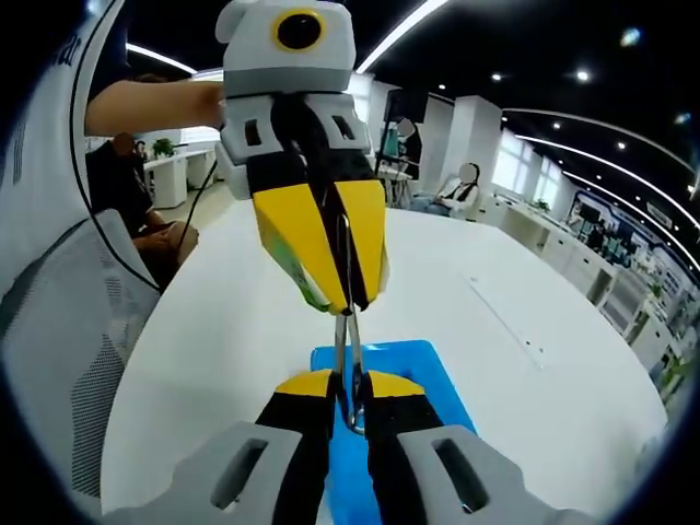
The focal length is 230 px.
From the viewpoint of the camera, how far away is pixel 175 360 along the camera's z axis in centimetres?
19.1

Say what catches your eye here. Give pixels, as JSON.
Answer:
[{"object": "tweezers", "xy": [348, 329]}]

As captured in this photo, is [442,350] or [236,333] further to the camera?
[442,350]

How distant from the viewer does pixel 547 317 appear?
0.382 metres

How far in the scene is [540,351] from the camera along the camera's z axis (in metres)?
0.289

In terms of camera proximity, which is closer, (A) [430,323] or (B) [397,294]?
(A) [430,323]

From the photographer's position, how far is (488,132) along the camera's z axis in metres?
3.263

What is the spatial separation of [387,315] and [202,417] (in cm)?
27.4

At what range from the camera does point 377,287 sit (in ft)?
0.257

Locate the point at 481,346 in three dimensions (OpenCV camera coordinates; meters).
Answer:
(0.196, 0.118, 0.296)

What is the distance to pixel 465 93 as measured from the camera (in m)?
3.158

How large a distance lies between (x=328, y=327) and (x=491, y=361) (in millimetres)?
240

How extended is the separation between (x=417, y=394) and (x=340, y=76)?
0.172 m

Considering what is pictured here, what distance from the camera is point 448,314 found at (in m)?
0.355

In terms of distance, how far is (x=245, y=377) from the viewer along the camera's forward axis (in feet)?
0.669

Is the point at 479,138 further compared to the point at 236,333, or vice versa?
the point at 479,138

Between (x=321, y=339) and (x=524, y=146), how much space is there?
6.503m

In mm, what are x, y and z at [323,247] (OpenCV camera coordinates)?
(-9, -7, 75)
